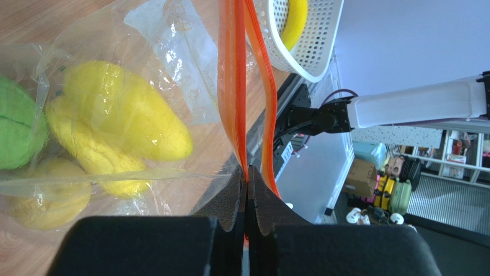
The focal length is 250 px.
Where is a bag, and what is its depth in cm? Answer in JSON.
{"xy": [383, 192], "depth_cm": 367.4}
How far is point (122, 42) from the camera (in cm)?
27.6
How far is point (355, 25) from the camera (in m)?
0.671
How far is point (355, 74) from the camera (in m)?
0.783
